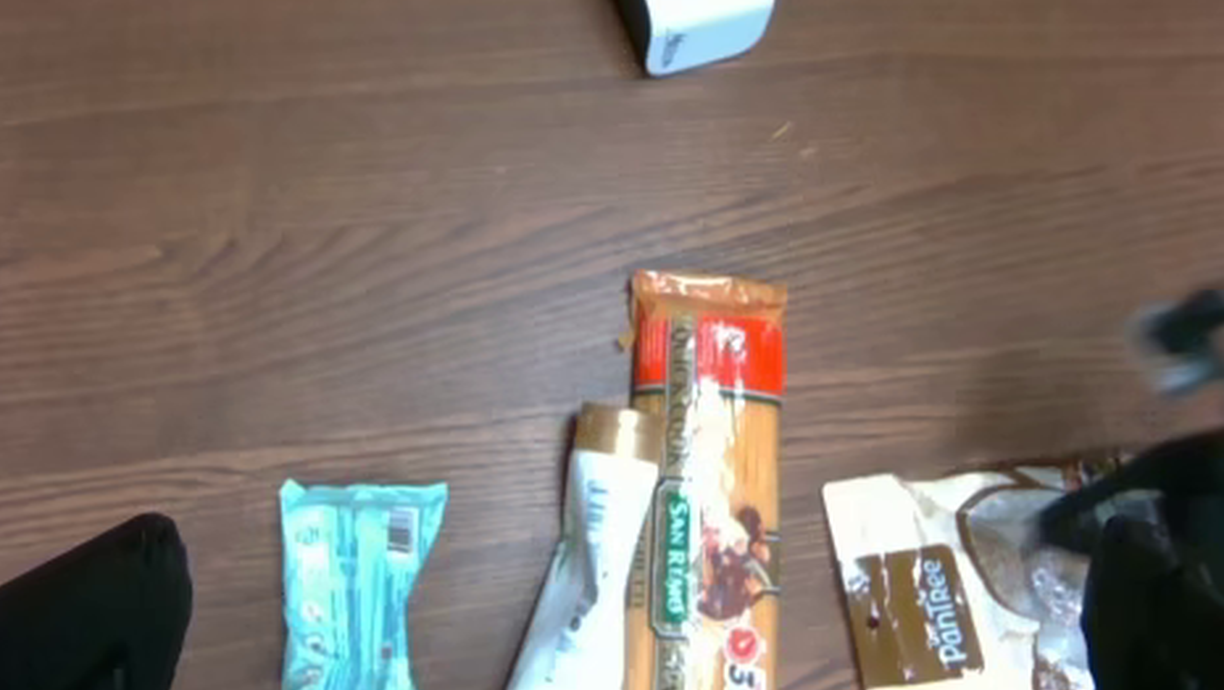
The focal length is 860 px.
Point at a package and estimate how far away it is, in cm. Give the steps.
Pixel: (709, 314)
Edge pixels: (654, 501), (777, 504)
Size in pixels = √((777 − 654)² + (504 − 501)²) = 123 px
Real size ≈ 7.2 cm
Depth = focal length × real size / size in pixels = 860 × 7.2 / 123 = 50.3 cm
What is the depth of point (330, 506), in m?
0.44
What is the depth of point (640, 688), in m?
0.44
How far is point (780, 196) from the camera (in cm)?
57.0
